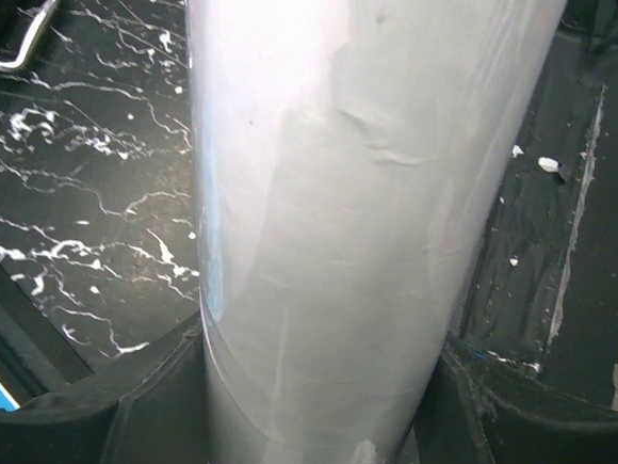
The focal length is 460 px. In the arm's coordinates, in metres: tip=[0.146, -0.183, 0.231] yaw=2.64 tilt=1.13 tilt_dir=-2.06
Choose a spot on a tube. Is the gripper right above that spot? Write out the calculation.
Tube: pixel (360, 95)
Where the gripper would land: (312, 315)
Offset right in the image ≈ 0.011 m
Offset up in the image ≈ 0.017 m
Image right, in the arm's axes = (cos(yaw), sin(yaw)) = (cos(2.64), sin(2.64)) = (-0.877, 0.481)
Image up, in the arm's axes = (-sin(yaw), cos(yaw)) = (-0.481, -0.877)
Move = offset right × image right + offset up × image up = 0.011 × (-0.877, 0.481) + 0.017 × (-0.481, -0.877) = (-0.018, -0.010) m
New position = tip + move = (0.146, -0.183) + (-0.018, -0.010) = (0.128, -0.193) m
Distance to move = √((-0.018)² + (-0.010)²) = 0.021 m
Lined up (within 0.02 m)? 0.021 ≥ 0.02, so no
